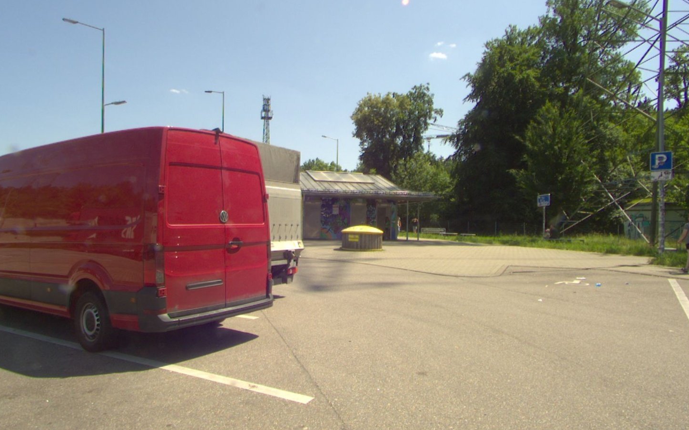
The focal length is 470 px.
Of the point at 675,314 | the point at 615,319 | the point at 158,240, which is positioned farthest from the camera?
the point at 675,314

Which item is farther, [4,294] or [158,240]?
[4,294]

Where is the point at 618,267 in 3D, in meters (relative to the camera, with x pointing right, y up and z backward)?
(8.68, -1.63, -15.77)

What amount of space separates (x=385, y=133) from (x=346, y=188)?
3794 cm

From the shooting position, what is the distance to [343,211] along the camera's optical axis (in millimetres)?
29893

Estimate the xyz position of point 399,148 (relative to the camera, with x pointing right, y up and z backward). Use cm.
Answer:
(732, 869, -6389)

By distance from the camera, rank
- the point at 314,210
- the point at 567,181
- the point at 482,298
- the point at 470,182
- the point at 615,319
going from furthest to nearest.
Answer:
the point at 470,182 → the point at 567,181 → the point at 314,210 → the point at 482,298 → the point at 615,319

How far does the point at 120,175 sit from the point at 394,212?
26495 millimetres

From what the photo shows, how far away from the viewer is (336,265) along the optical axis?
1598 centimetres

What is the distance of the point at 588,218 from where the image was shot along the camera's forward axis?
4589 cm

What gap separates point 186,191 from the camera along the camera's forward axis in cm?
500

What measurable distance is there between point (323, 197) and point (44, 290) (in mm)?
22375

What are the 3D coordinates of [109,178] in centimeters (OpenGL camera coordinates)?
(-272, 41, -518)

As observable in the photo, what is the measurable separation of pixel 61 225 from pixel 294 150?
188 inches

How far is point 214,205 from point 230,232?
376mm

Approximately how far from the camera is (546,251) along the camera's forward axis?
909 inches

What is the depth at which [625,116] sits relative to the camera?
55.3 meters

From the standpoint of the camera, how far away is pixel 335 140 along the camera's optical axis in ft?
207

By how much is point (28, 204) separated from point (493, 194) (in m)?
49.4

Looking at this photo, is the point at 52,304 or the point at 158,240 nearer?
the point at 158,240

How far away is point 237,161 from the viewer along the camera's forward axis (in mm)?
5688

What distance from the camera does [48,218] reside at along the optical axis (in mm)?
5770

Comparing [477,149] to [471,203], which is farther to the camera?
[471,203]
